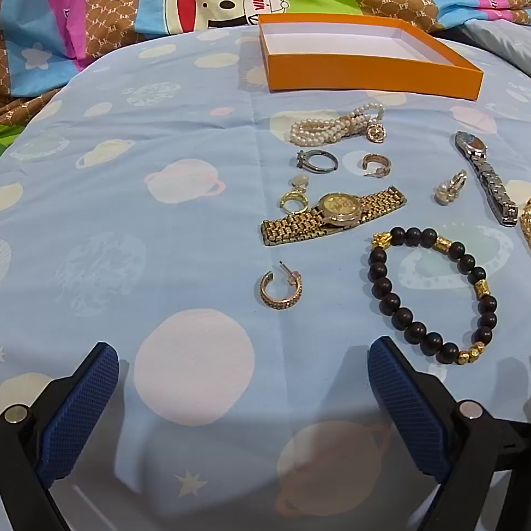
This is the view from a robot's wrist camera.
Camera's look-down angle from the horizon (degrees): 54 deg
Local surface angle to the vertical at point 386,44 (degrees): 87 deg
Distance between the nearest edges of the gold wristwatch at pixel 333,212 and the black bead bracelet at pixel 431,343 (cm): 1 cm
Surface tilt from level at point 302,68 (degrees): 89 deg
